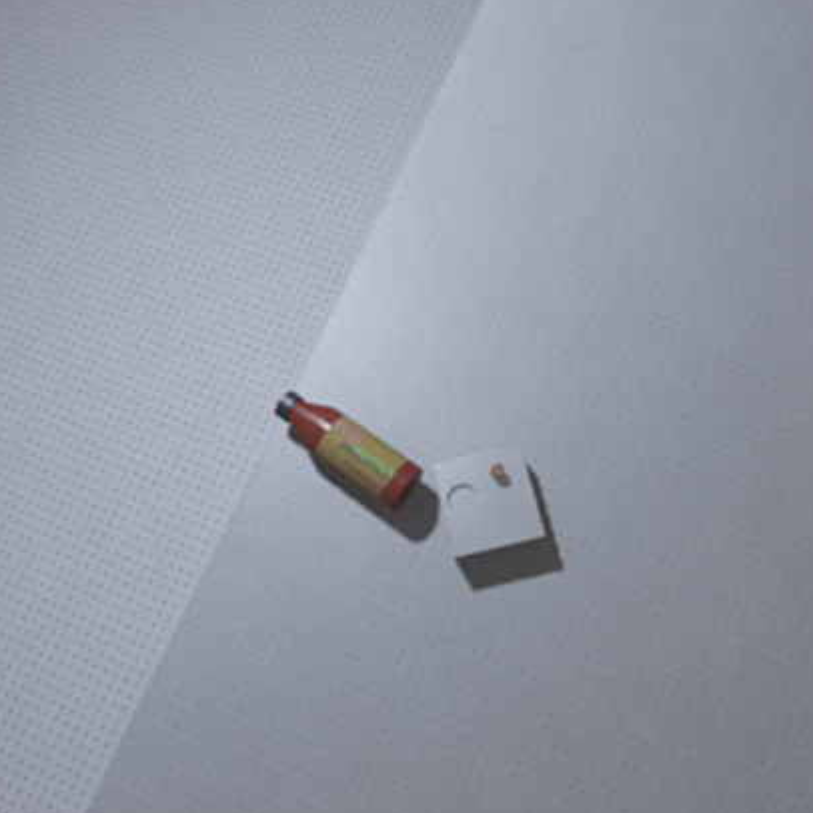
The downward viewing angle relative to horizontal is 71 degrees.
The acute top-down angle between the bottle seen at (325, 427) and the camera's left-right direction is 37 degrees.
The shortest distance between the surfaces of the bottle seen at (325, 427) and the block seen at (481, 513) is 0.9 cm.
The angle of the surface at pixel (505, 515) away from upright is 90 degrees.
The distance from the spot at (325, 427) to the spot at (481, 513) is 16.6 cm.
